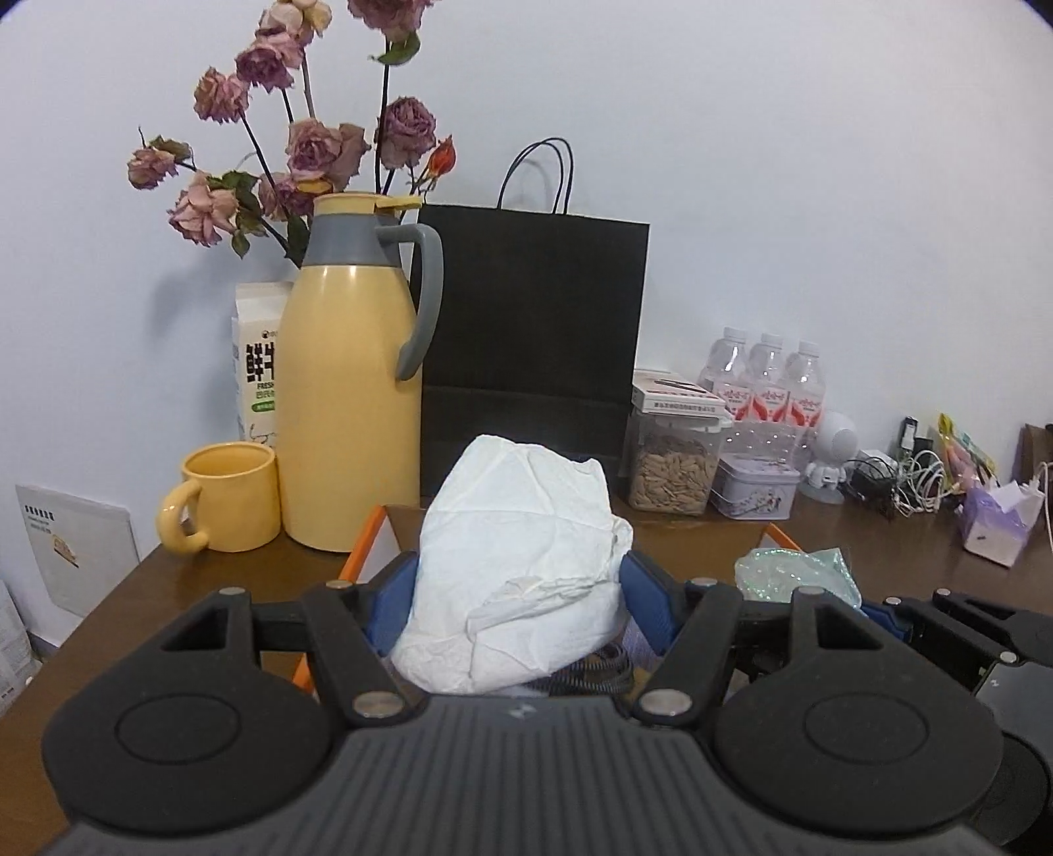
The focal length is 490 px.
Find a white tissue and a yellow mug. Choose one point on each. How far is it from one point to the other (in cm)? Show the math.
White tissue: pixel (524, 545), depth ≈ 14.6 cm
Yellow mug: pixel (228, 492), depth ≈ 36.8 cm
Gap in the image plane ≈ 25.5 cm
Depth gap = 36.8 − 14.6 = 22.2 cm
Total distance = √(gap in the image plane² + depth gap²) = √(25.5² + 22.2²) = 33.8 cm
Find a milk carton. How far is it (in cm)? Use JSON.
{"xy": [257, 301], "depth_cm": 44.5}
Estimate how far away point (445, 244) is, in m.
0.498
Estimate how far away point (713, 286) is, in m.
0.614
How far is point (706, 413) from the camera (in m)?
0.503
